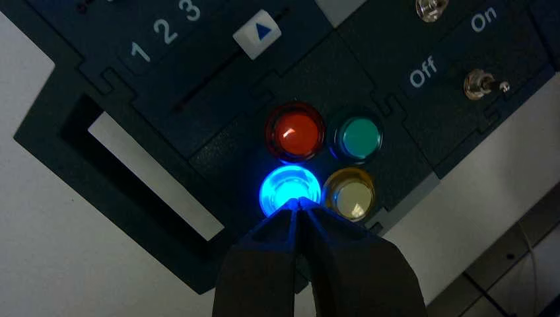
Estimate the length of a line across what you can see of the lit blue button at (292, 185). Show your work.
True size: about 3.1 cm
Endpoints: (259, 195), (317, 179)
Size in the image = sqrt((317 - 259)^2 + (195 - 179)^2) = 60 px
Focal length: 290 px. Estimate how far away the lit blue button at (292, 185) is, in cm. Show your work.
Distance from the camera = focal length * true size / size in the image = 290 * 3.1 / 60 = 15.0 cm
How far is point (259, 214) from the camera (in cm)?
15.1
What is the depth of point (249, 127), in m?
0.142
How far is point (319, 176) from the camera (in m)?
0.154
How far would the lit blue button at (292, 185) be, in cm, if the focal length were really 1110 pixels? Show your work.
Distance from the camera = focal length * true size / size in the image = 1110 * 3.1 / 60 = 57.4 cm
